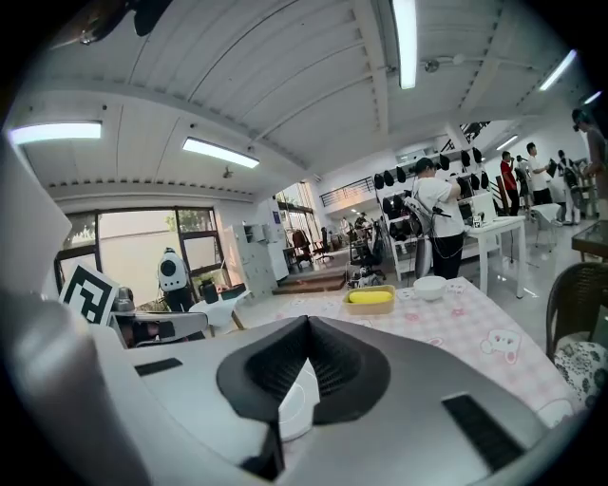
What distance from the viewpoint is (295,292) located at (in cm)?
322.4

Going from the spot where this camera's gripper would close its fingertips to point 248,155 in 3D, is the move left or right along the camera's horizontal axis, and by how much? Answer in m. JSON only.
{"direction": "left", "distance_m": 1.022}

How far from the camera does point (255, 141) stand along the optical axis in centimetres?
190.5

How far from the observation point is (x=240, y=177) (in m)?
3.022

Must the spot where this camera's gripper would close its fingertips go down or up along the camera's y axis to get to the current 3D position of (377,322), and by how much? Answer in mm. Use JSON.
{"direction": "down", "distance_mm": 159}

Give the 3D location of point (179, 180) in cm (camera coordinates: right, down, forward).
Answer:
(-269.8, -138.9, 229.0)

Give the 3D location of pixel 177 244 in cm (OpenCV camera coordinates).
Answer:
(-283.5, -4.3, 252.2)

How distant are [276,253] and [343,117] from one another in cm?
355.6

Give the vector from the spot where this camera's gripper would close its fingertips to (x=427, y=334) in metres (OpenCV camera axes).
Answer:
(0.273, 0.141, 0.123)

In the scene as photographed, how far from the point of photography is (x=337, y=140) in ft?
8.677

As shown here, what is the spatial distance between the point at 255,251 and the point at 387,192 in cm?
308.4

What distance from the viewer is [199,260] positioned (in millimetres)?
2887

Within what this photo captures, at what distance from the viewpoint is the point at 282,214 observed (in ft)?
16.679

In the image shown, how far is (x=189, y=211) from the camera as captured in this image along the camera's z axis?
9.529ft

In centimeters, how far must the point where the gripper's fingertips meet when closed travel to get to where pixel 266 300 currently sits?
344.4

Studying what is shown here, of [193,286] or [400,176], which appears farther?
[193,286]

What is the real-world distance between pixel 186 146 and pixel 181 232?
7.150ft

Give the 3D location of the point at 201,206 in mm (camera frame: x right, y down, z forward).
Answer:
(-2720, -1038, 3180)

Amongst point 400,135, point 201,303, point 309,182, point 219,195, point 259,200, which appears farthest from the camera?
point 309,182

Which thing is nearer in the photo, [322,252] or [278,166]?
[278,166]

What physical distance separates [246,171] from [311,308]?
128.02 inches

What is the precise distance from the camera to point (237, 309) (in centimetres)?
290.4

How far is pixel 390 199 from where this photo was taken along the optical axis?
207.7 cm

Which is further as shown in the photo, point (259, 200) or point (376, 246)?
point (259, 200)

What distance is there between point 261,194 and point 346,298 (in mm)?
4237

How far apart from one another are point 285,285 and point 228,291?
102.75 inches

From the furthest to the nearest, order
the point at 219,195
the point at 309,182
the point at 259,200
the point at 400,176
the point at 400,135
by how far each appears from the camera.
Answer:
1. the point at 309,182
2. the point at 259,200
3. the point at 219,195
4. the point at 400,135
5. the point at 400,176
